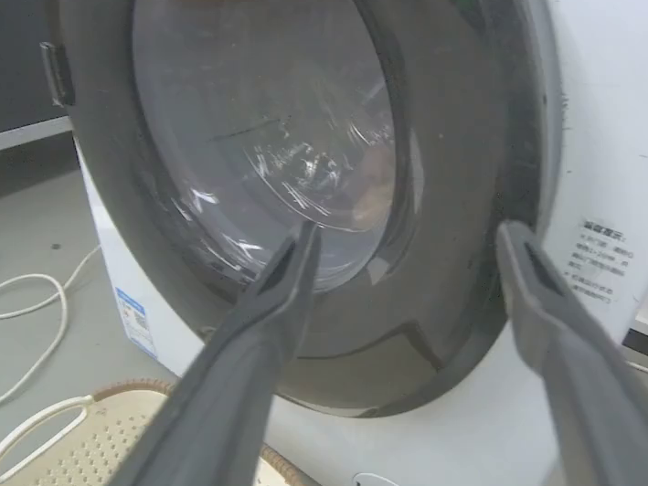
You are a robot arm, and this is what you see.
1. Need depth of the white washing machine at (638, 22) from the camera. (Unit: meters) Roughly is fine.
0.17m
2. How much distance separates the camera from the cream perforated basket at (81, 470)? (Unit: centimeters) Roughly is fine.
56cm
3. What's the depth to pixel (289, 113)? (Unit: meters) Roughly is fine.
0.39m
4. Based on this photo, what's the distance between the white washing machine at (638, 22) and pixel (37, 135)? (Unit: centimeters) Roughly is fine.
126cm
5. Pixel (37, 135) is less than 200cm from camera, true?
Yes
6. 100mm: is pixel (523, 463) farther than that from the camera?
Yes
